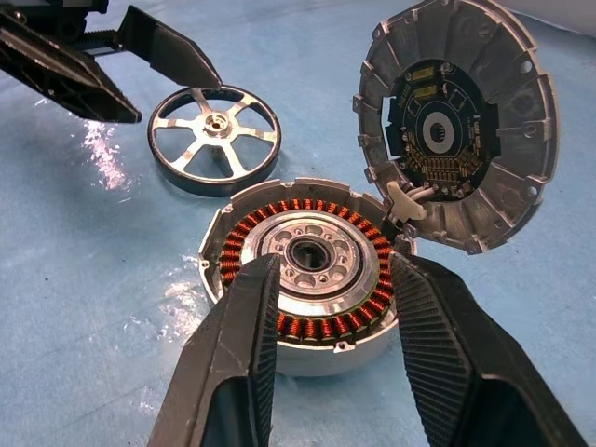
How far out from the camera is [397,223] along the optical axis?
0.584ft

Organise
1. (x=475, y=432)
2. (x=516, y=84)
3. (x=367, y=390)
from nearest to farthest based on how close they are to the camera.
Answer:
(x=475, y=432), (x=516, y=84), (x=367, y=390)

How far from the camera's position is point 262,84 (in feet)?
1.13

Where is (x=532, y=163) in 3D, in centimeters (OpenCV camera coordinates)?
(7.1, -1.8, 10.9)

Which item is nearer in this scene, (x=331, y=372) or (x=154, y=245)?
(x=331, y=372)

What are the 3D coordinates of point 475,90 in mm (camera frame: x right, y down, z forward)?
(60, -44, 121)

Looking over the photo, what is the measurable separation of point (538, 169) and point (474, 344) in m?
0.07

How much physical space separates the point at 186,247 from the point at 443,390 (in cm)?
16.6

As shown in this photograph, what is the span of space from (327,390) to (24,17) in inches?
8.94

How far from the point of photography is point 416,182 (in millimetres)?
164

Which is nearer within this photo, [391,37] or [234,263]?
[391,37]

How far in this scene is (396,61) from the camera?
0.14 meters

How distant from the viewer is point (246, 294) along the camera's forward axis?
0.08 m

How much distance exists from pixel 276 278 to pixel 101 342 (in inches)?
4.70

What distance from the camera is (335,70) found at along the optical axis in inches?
14.43

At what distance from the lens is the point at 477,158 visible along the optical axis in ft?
0.42

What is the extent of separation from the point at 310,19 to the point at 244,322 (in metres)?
0.49

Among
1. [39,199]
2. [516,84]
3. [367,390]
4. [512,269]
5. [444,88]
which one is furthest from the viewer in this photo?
[39,199]

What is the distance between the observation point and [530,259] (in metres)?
0.21

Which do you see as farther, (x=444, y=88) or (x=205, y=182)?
(x=205, y=182)

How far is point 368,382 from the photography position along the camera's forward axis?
157 millimetres

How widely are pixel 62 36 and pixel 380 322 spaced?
229 mm

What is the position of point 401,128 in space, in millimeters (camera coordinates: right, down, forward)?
(47, -42, 161)
